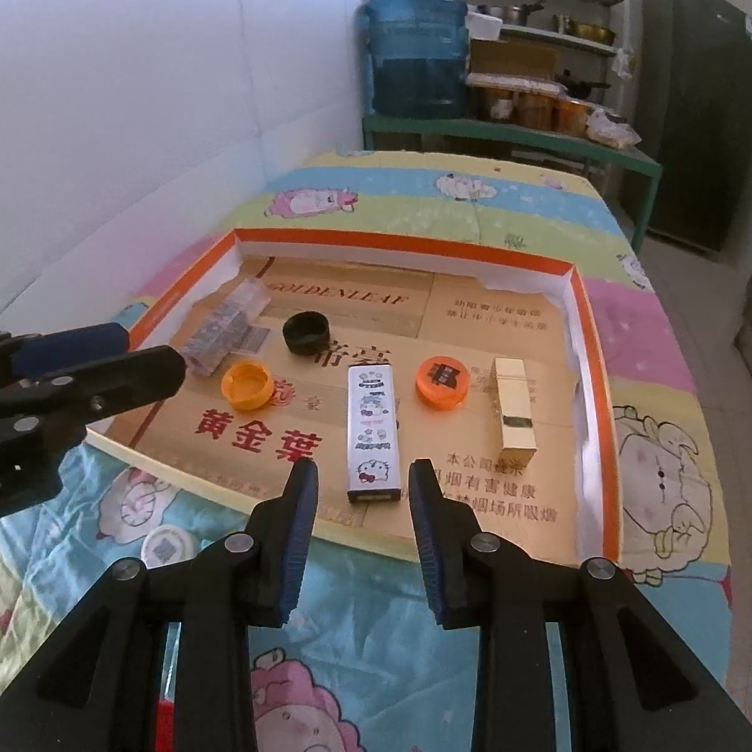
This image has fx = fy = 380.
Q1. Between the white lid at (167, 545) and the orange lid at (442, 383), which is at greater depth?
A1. The orange lid is more distant.

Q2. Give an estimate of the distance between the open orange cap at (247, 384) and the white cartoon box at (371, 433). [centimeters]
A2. They're about 8.5 centimeters apart.

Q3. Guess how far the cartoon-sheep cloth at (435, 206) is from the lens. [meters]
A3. 0.412 meters.

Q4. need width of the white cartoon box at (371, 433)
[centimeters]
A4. About 2.4 centimeters, judging by the image.

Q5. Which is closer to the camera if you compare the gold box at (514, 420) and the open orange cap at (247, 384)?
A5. The gold box is nearer the lens.

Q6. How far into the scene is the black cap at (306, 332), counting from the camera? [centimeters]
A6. Around 24.8 centimeters.

